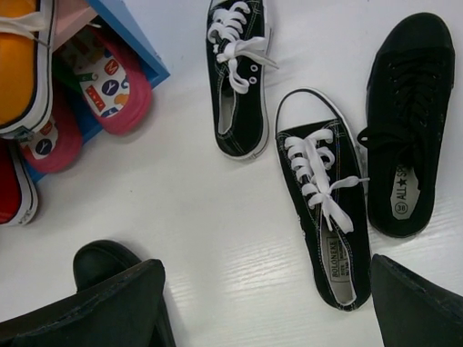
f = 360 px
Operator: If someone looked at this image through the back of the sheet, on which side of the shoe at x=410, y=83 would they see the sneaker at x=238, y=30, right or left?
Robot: right
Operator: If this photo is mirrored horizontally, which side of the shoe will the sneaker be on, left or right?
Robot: right
